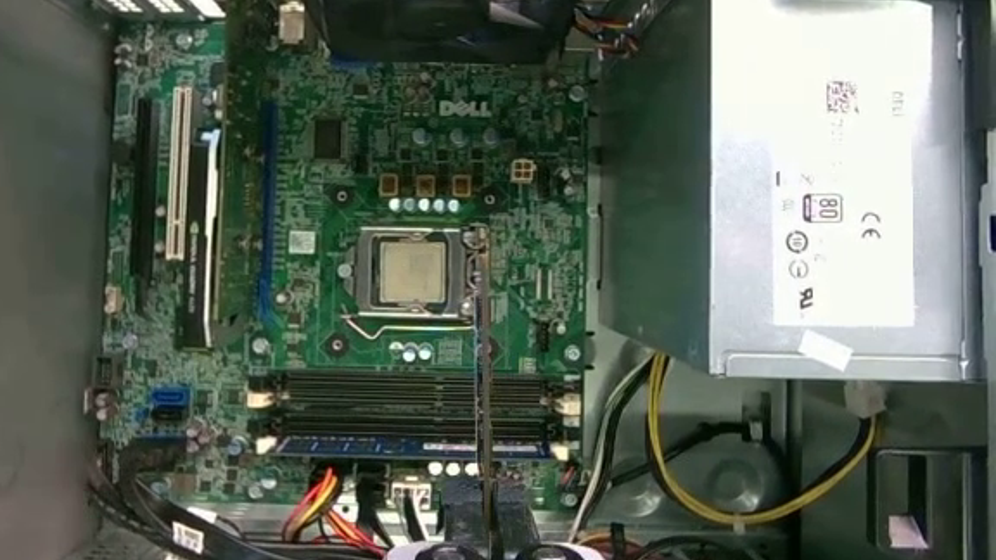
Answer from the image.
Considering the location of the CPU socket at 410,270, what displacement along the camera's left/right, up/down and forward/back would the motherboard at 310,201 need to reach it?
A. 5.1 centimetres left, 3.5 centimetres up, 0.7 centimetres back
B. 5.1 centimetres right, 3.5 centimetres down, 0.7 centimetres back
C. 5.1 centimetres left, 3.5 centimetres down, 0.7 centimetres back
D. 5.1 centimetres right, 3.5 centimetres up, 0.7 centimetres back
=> B. 5.1 centimetres right, 3.5 centimetres down, 0.7 centimetres back
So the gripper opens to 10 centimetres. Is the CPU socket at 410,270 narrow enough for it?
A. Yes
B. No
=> A. Yes
